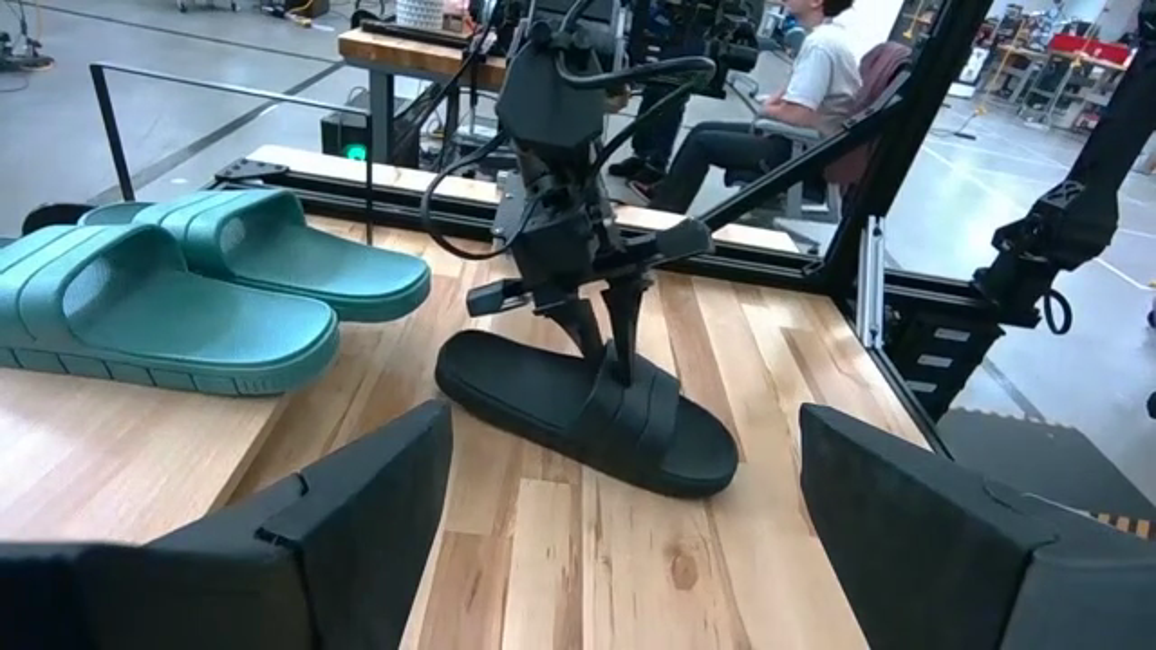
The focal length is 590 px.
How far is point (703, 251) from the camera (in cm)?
38.5
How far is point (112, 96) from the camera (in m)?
3.065
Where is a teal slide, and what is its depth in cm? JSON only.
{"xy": [250, 244], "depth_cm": 44.2}
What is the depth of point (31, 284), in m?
0.331
